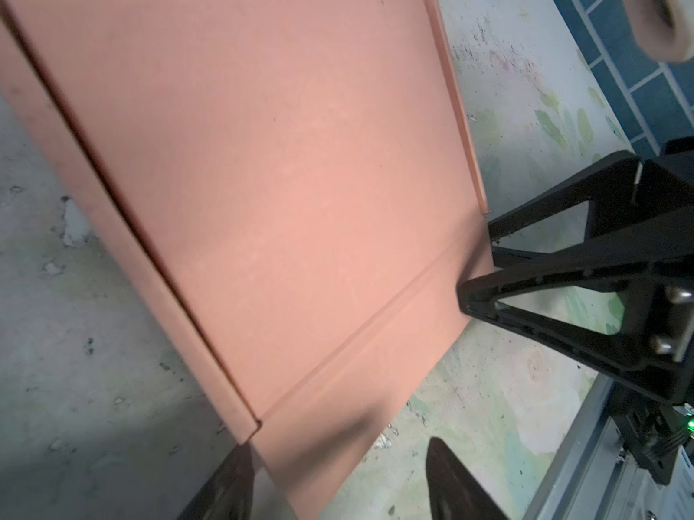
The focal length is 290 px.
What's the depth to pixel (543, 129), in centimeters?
I'd estimate 31.8 centimeters.
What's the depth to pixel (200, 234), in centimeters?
I'd estimate 7.5 centimeters.
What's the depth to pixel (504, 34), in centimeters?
I'd estimate 33.9 centimeters.
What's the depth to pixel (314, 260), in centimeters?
I'd estimate 9.6 centimeters.
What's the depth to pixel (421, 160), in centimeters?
I'd estimate 13.4 centimeters.
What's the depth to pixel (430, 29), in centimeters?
I'd estimate 14.5 centimeters.
